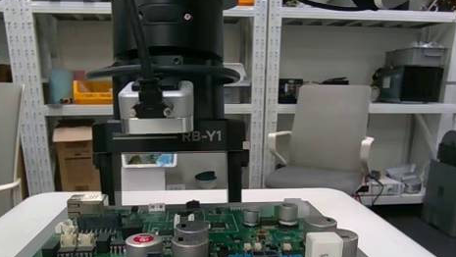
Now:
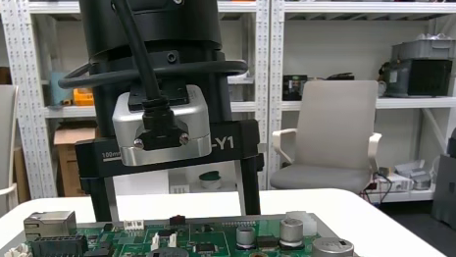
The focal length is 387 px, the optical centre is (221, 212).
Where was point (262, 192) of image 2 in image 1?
[256, 190]
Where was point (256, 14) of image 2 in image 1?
[254, 18]
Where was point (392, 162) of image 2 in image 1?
[384, 165]
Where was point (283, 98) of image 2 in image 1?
[279, 101]
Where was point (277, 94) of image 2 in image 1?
[272, 97]
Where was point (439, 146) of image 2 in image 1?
[430, 151]
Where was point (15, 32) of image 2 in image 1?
[16, 31]
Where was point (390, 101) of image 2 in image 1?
[383, 106]
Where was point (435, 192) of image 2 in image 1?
[425, 196]
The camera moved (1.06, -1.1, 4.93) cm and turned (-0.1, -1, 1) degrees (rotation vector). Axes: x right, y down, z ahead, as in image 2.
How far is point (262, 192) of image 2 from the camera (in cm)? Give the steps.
In image 1: (256, 190)
Lens distortion: small
Corrected for the turn = (256, 190) rotated by (0.1, 1, -1) degrees = (262, 189)
Parallax in y = 189 - 192 = -3 px, too small to triangulate
Estimated depth ≈ 86.9 cm
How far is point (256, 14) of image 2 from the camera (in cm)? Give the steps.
In image 1: (254, 18)
Lens distortion: small
Corrected for the turn = (254, 18) rotated by (0.1, 1, -1) degrees = (257, 16)
Parallax in y = 16 - 14 = 2 px, too small to triangulate
Estimated depth ≈ 207.0 cm
